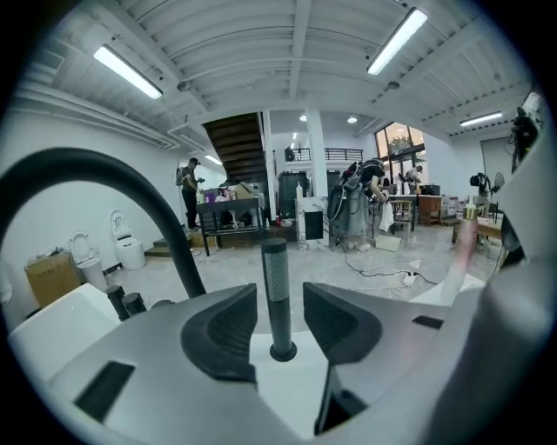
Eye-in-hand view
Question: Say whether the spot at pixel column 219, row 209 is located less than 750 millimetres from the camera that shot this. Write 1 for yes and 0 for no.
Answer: 0

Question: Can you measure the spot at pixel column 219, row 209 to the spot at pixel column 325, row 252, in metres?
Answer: 1.636 metres.

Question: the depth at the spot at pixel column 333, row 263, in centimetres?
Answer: 145.1 centimetres.

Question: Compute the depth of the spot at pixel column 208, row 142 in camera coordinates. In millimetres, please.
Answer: 3211 millimetres.

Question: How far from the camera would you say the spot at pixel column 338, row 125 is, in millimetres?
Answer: 5156 millimetres.

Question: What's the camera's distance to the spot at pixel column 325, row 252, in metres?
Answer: 1.764 metres.

